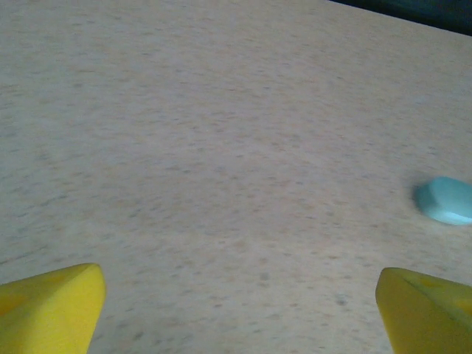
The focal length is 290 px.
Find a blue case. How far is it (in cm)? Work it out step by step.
Location: (446, 201)
Endpoints: (442, 177), (442, 222)
Apparent size = 222 - 177 = 45 px
True size ≈ 4.3 cm
Depth = focal length × true size / apparent size = 290 × 4.3 / 45 = 27.7 cm
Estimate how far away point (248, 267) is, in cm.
21.9
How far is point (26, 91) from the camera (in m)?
0.25
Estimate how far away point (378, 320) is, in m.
0.22
